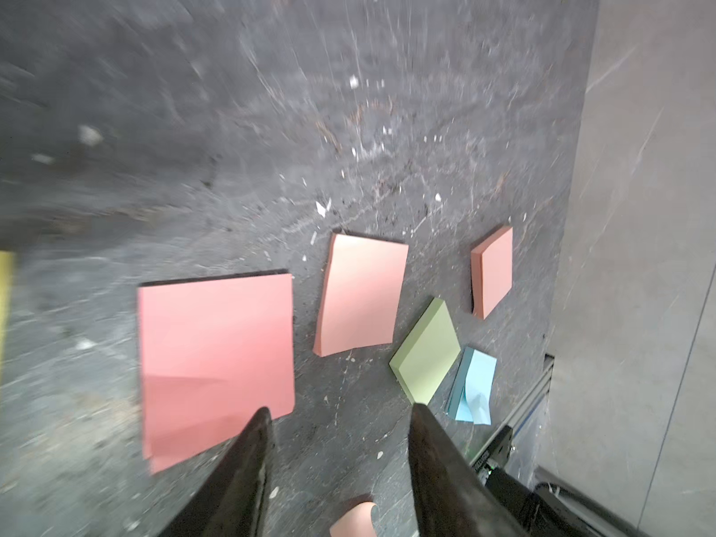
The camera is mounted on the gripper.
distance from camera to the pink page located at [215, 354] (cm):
15
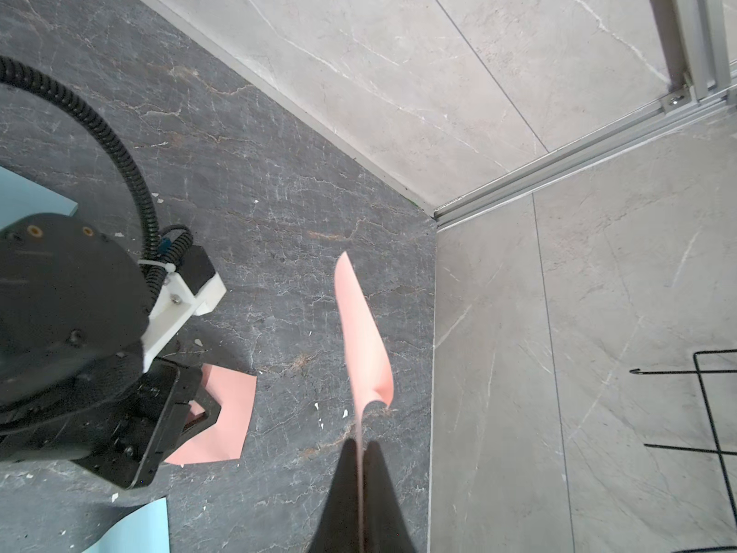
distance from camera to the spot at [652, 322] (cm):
41
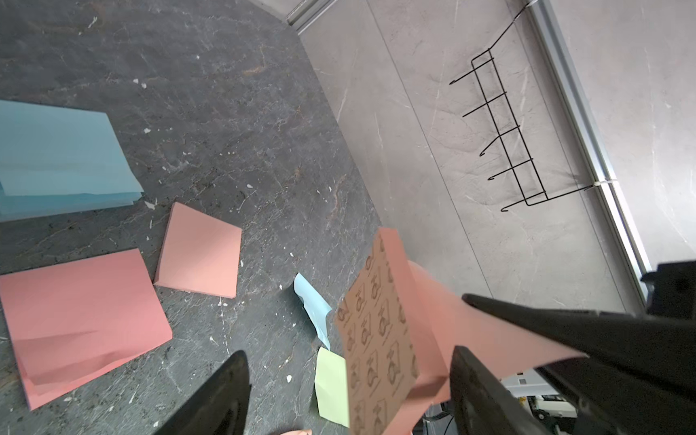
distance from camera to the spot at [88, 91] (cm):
24
